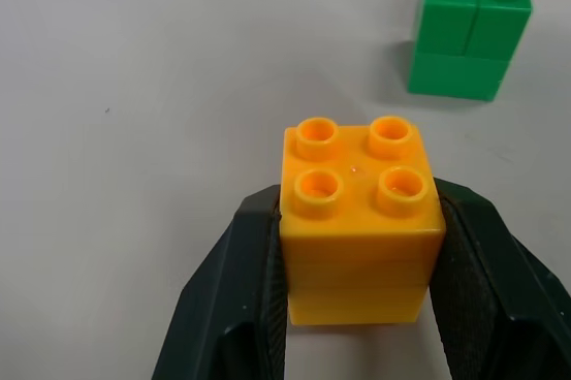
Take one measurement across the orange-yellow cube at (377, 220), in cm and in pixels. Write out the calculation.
True size ≈ 3.0 cm
Endpoints: (281, 222), (444, 220)
Size in pixels = sqrt((444 - 281)^2 + (222 - 220)^2) = 163 px
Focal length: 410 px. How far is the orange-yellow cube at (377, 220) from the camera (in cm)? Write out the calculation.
Distance = focal length * true size / size in pixels = 410 * 3.0 / 163 = 7.5 cm
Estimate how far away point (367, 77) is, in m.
0.150
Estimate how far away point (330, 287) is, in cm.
8.5
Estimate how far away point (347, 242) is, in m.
0.074
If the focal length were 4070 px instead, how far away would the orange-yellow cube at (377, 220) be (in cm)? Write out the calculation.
Distance = focal length * true size / size in pixels = 4070 * 3.0 / 163 = 74.9 cm
